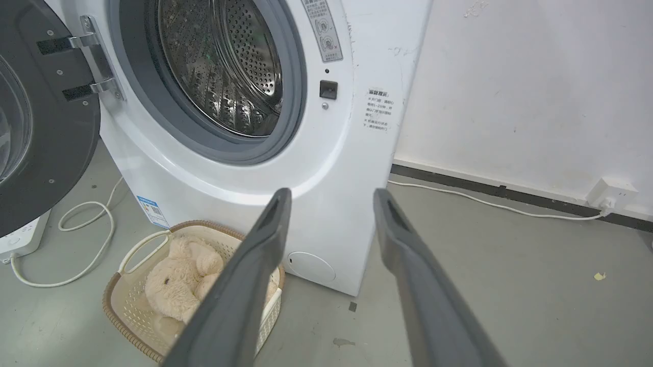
please estimate depth for the spot at (73, 62)
Tell me briefly.
That's 14.7 inches.

Give the pixel coordinates of the basket. Don't guess: give not visible if it isn't shown.
(123, 300)

